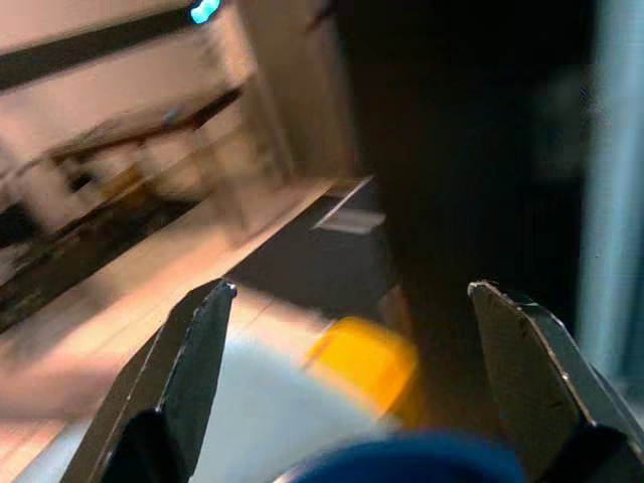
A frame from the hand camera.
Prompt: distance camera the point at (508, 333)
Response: 9.0 centimetres.

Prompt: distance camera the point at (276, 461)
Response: 35.3 centimetres.

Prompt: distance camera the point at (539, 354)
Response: 7.7 centimetres.

